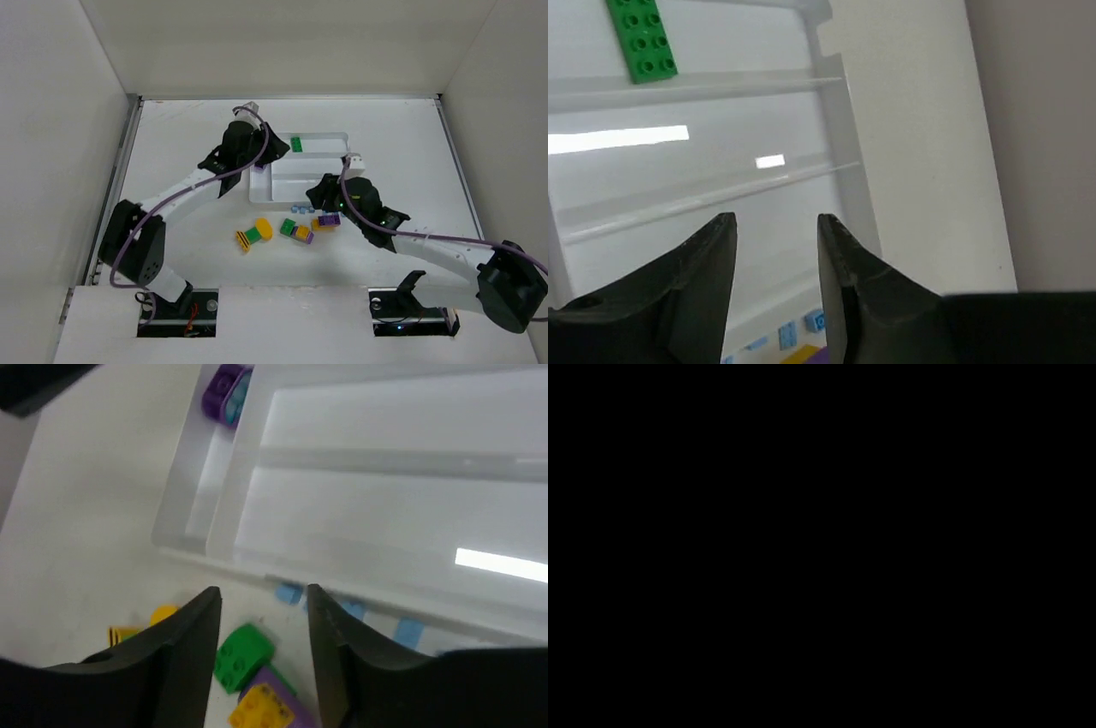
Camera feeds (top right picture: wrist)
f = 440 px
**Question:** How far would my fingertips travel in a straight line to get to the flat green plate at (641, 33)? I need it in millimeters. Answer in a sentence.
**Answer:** The Euclidean distance from the gripper fingertips to the flat green plate at (641, 33) is 212 millimeters.

